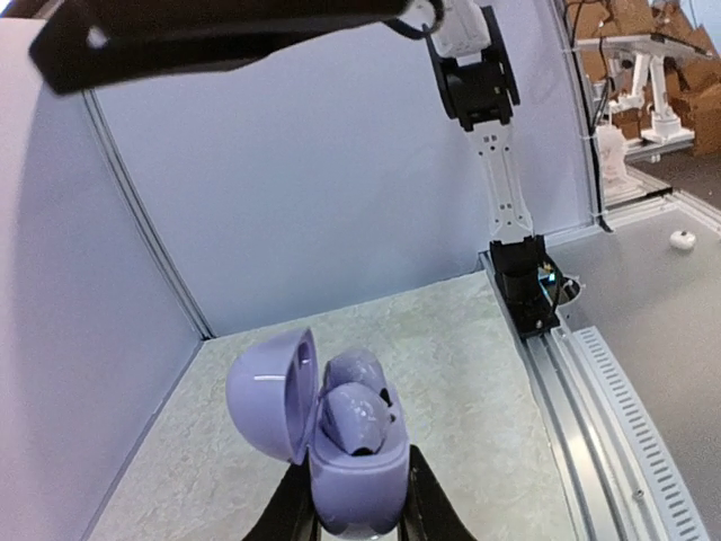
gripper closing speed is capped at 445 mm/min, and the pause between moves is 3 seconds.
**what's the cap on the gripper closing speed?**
445 mm/min

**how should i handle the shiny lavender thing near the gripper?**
hold it gently but securely, since its smooth, glossy surface could be slippery.

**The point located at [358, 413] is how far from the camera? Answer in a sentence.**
The distance between the lens and the point located at [358, 413] is 6.9 cm.

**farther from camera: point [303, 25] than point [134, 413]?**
No

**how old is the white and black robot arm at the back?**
can't tell from the photo

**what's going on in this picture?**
a wrist camera looks past a glossy lavender object at the black gripper tips, with a pale work surface, plain panels and a white and black robot arm behind.

